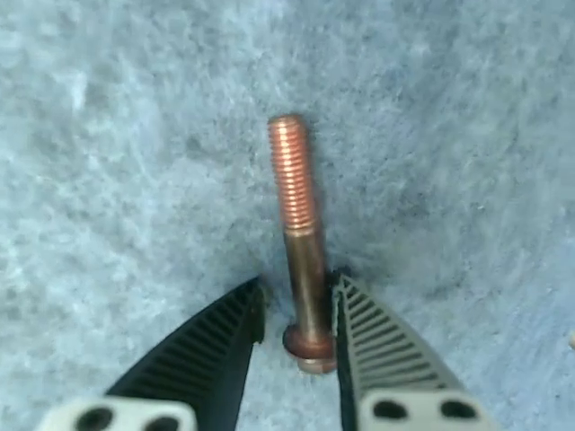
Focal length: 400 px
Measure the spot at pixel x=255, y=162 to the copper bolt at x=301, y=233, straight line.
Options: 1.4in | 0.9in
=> 0.9in
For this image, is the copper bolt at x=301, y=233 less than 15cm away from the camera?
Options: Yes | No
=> Yes
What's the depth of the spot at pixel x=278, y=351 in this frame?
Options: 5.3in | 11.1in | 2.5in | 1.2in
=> 5.3in
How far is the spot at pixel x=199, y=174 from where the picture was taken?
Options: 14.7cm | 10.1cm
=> 10.1cm
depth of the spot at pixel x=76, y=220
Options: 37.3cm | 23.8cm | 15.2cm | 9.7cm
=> 9.7cm
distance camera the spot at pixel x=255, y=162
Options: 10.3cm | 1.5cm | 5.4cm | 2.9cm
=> 10.3cm
